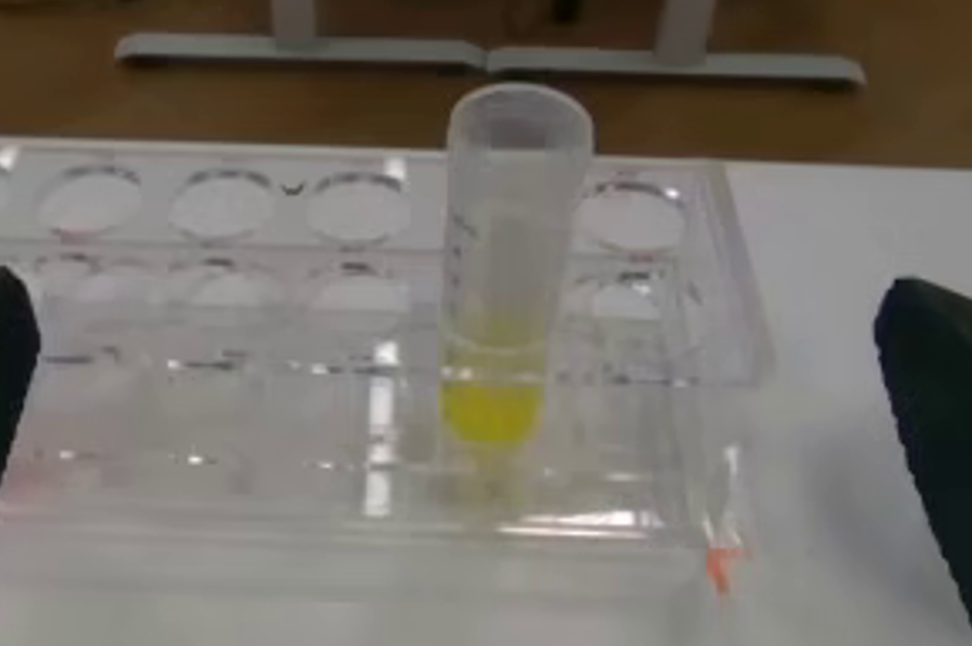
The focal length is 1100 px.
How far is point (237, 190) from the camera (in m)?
0.300
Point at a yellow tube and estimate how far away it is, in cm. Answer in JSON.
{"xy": [509, 264], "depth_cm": 23.8}
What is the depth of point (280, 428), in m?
0.325
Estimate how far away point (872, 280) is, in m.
0.374
